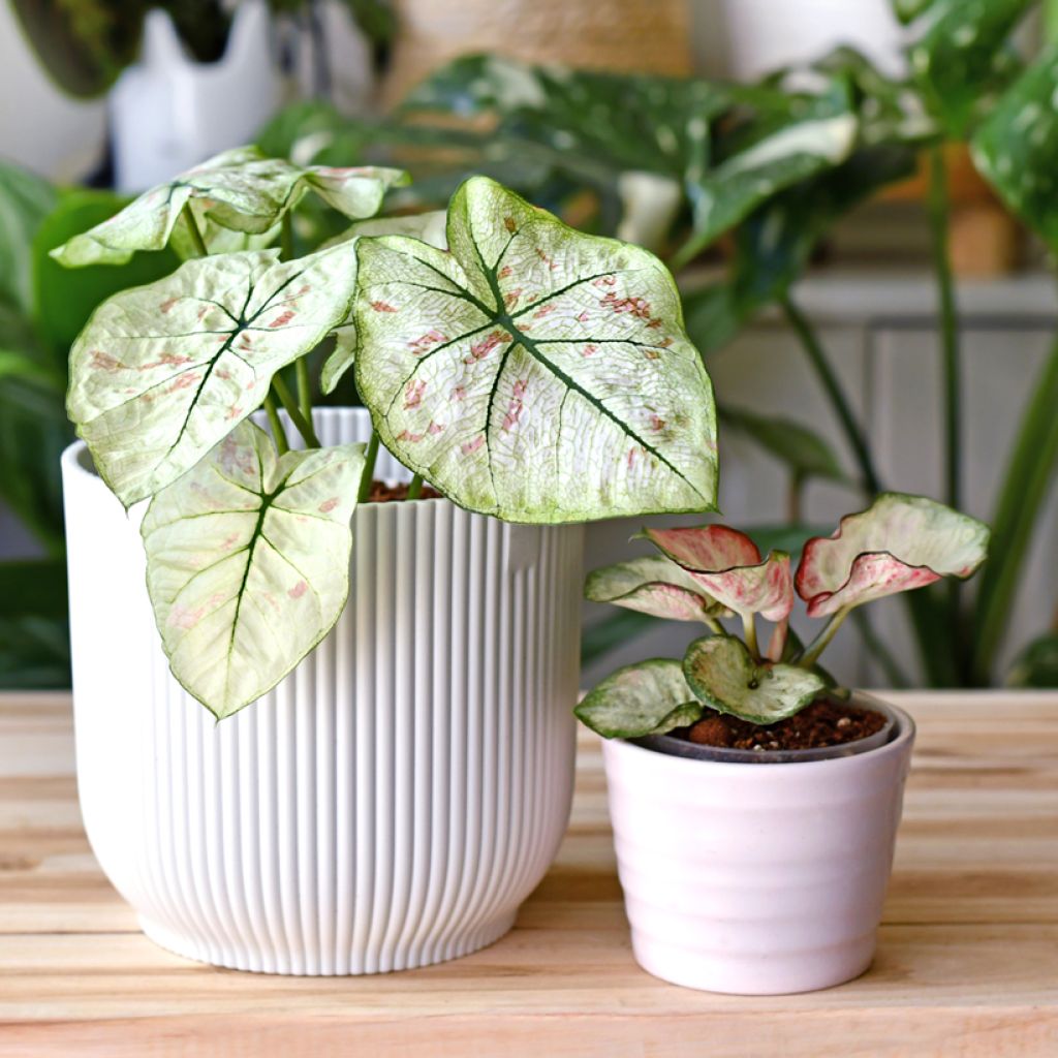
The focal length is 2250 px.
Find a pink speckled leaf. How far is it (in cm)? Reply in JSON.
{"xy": [533, 367], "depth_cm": 55.5}
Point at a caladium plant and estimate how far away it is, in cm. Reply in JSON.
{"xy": [434, 376], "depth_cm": 55.0}
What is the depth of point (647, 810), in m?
0.623
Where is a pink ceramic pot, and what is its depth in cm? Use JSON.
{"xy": [755, 864], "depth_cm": 61.2}
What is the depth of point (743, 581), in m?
0.610
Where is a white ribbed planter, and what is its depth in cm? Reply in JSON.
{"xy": [338, 744], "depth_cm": 60.7}
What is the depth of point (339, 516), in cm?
57.3
